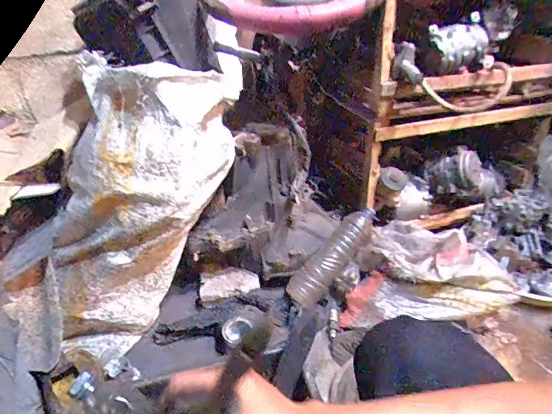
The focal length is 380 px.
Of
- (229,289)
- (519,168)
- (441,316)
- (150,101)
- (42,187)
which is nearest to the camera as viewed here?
(150,101)

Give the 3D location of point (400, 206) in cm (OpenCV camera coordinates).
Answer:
(34.6, -0.2, 105.8)

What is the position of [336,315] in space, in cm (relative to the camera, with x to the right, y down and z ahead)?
(15.2, 27.5, 96.4)

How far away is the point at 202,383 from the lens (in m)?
0.303

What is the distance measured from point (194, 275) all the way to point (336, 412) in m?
0.739

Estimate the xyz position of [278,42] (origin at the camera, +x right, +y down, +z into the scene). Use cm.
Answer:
(0.5, -31.9, 73.9)

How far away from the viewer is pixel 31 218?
0.803 metres

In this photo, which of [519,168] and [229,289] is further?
[519,168]

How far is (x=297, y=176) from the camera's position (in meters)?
0.955

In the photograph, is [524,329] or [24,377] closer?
[24,377]

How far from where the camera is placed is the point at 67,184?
2.506 ft

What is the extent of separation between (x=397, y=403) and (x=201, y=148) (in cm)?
56.3

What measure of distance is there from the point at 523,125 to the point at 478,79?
31.2cm

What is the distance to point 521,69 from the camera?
37.79 inches

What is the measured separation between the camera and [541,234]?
102.4cm

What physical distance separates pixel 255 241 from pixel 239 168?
0.637ft

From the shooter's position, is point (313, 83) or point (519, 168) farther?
point (519, 168)

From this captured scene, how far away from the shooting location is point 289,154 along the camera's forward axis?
3.089 feet

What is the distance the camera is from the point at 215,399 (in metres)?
0.297

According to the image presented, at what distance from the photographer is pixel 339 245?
98.1 centimetres

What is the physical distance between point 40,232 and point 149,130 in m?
0.370

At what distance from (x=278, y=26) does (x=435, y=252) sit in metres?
0.607

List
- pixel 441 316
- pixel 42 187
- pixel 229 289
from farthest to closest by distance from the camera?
pixel 229 289, pixel 441 316, pixel 42 187
